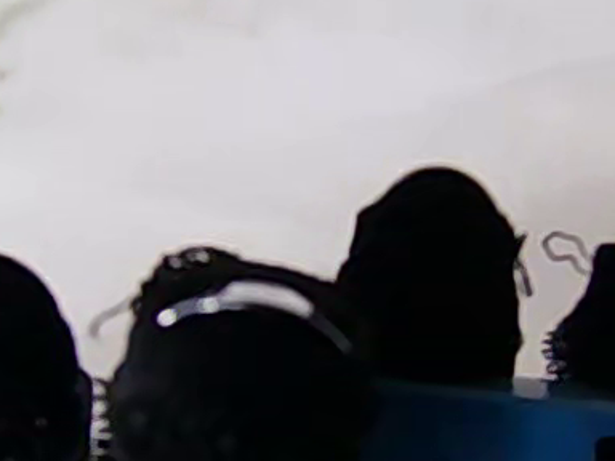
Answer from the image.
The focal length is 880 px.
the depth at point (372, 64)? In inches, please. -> Roughly 24.1 in.
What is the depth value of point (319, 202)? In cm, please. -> Approximately 62.6 cm.
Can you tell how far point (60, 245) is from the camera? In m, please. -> Estimated at 0.585 m.
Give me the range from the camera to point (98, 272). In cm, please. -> The depth is 59.6 cm.
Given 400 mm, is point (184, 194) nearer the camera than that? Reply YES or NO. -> NO.
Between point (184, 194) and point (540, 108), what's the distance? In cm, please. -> It comes to 26.8 cm.
